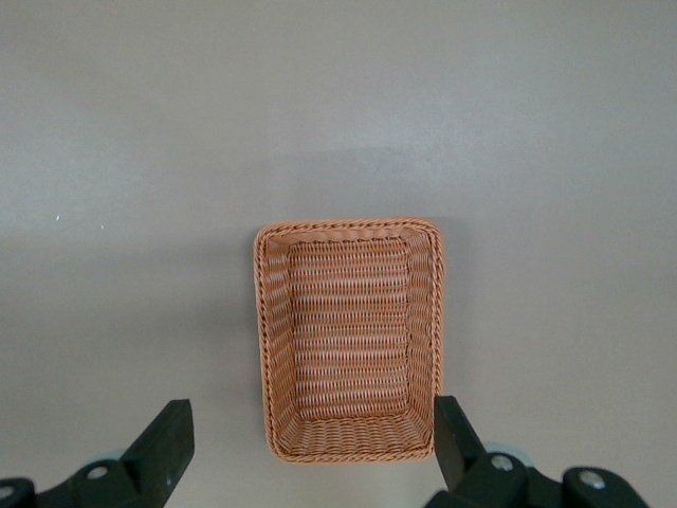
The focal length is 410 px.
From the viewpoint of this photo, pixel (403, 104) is 55 cm away.
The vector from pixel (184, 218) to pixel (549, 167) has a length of 51 cm.
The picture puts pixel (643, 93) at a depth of 54 cm.
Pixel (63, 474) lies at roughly 64 cm from the camera.
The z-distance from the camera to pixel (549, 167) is 56 cm.
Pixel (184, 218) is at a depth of 58 cm.
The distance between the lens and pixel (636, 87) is 54 cm.
